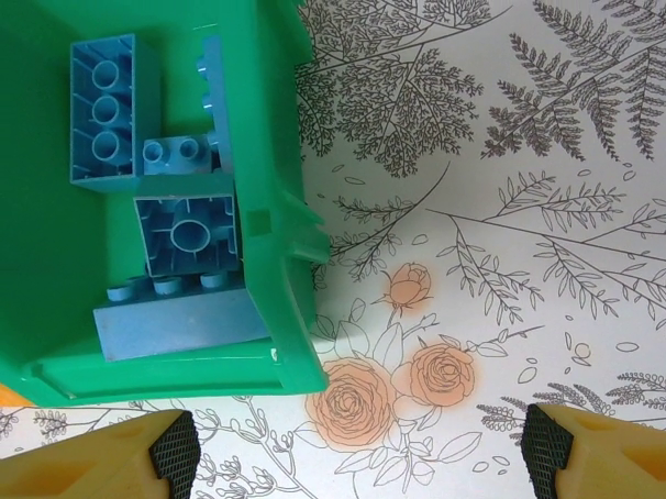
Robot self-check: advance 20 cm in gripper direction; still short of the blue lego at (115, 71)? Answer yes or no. No.
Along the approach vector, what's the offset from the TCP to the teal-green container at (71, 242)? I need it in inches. 3.9 in.
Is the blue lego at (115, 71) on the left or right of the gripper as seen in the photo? Left.
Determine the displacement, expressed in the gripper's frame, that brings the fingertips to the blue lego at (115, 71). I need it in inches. Left: 4.1 in, up: 2.7 in and forward: 5.3 in.
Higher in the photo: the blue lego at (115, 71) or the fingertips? The blue lego at (115, 71).
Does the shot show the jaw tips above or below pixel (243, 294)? Below.
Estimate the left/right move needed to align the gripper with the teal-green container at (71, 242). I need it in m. Left: 0.122 m.
